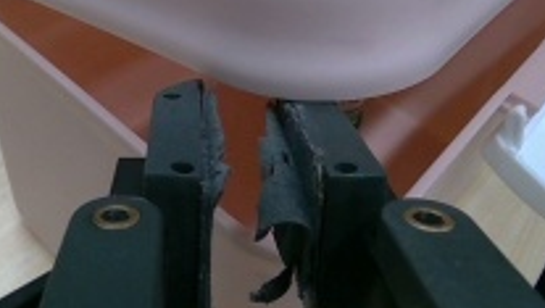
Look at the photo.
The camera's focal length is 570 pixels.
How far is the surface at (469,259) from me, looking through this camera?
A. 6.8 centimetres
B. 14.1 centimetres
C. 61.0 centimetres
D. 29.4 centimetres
A. 6.8 centimetres
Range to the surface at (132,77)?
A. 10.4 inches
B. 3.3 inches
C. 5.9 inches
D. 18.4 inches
A. 10.4 inches
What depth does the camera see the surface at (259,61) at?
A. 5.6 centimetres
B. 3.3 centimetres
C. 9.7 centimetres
C. 9.7 centimetres
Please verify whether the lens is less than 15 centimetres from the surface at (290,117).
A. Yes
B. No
A. Yes
